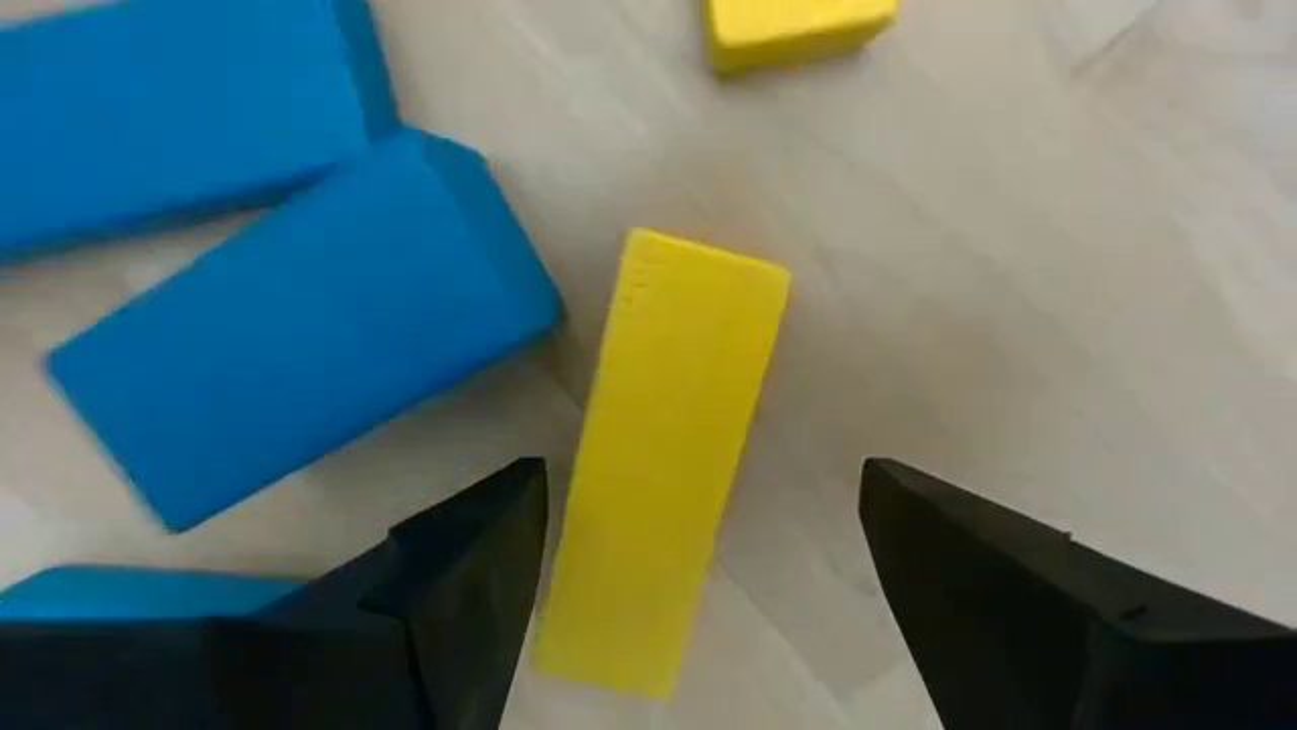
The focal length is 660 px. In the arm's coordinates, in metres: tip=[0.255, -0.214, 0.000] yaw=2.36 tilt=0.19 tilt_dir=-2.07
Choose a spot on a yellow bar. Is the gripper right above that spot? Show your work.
Yellow bar: pixel (663, 457)
Going straight down, the gripper lands at: (715, 481)
Gap right in the picture ≈ -0.008 m
Gap up in the picture ≈ 0.006 m
Picture right, in the arm's axes = (cos(yaw), sin(yaw)) = (cos(2.36), sin(2.36)) = (-0.710, 0.704)
Picture up, in the arm's axes = (-sin(yaw), cos(yaw)) = (-0.704, -0.710)
Move = gap right · picture right + gap up · picture up = -0.008 · (-0.710, 0.704) + 0.006 · (-0.704, -0.710) = (0.001, -0.010) m
Target = tip + move = (0.255, -0.214) + (0.001, -0.010) = (0.256, -0.224) m
Distance to move = √(0.001² + (-0.010)²) = 0.010 m
Lined up (within 0.02 m)? 0.010 < 0.02, so yes
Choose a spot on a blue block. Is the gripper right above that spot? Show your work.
Blue block: pixel (304, 349)
Going straight down, the gripper lands at: (715, 481)
Gap right in the picture ≈ -0.057 m
Gap up in the picture ≈ 0.024 m
Picture right, in the arm's axes = (cos(yaw), sin(yaw)) = (cos(2.36), sin(2.36)) = (-0.710, 0.704)
Picture up, in the arm's axes = (-sin(yaw), cos(yaw)) = (-0.704, -0.710)
Move = gap right · picture right + gap up · picture up = -0.057 · (-0.710, 0.704) + 0.024 · (-0.704, -0.710) = (0.024, -0.057) m
Target = tip + move = (0.255, -0.214) + (0.024, -0.057) = (0.279, -0.271) m
Distance to move = √(0.024² + (-0.057)²) = 0.062 m
Lined up (within 0.02 m)? 0.062 ≥ 0.02, so no
